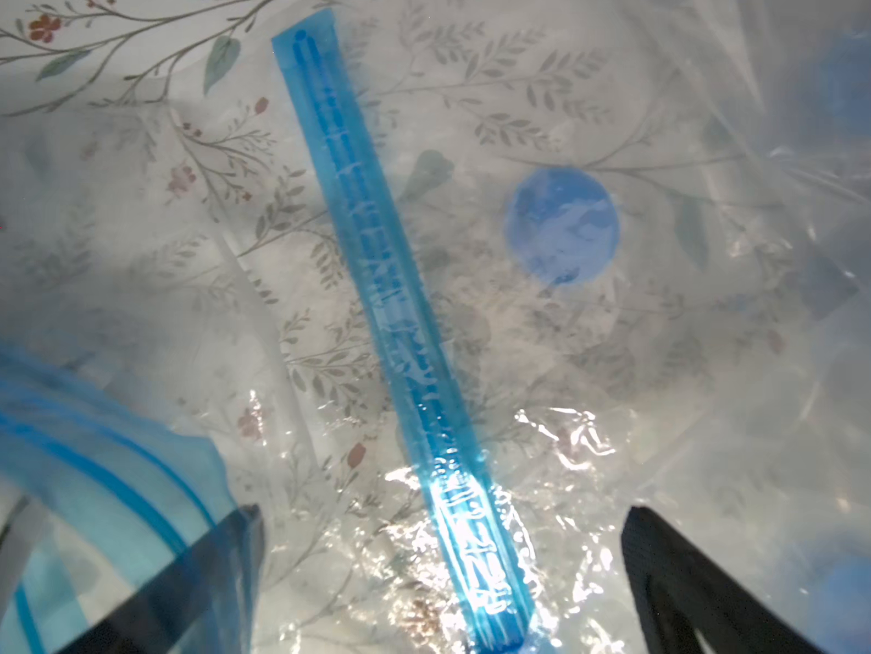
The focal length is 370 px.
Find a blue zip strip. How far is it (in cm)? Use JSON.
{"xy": [388, 302], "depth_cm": 17.4}
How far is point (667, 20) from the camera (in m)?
0.201
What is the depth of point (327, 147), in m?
0.185
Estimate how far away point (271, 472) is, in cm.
16.1
